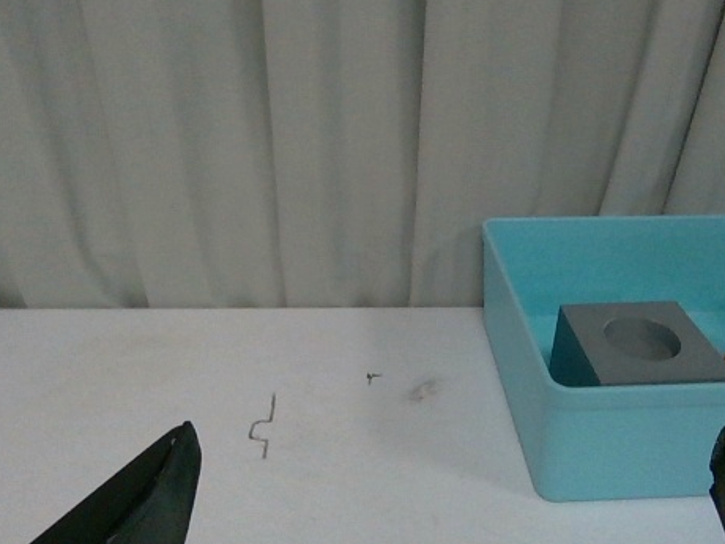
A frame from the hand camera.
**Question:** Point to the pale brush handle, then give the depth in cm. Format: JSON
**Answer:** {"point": null, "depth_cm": null}

**Question:** Find the distance between pixel (x=459, y=377) and the round-recess cube located at (x=642, y=342). Report lengths in cm. Format: JSON
**Answer:** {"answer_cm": 15.3}

**Question:** Depth of pixel (x=256, y=136) from the viewer (cm)? Format: JSON
**Answer:** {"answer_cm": 53.0}

